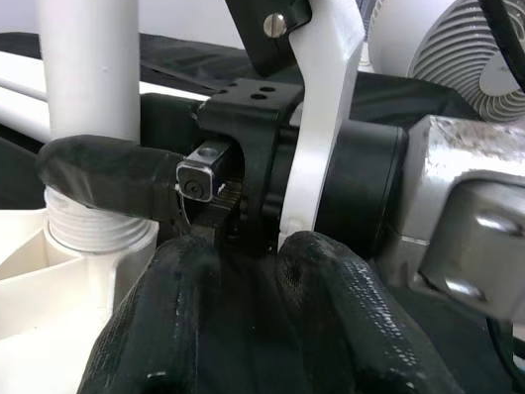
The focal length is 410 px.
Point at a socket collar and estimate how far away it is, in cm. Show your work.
Location: (94, 234)
Edge pixels: (47, 214), (135, 243)
Apparent span = √((135 - 47)² + (243 - 214)²) = 93 px
Physical span ≈ 3.9 cm
Depth = focal length × physical span / apparent span = 410 × 3.9 / 93 = 17.2 cm
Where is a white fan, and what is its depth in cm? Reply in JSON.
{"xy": [466, 54], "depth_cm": 52.5}
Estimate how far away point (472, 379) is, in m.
0.164
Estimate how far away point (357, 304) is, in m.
0.065
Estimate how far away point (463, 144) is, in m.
0.110
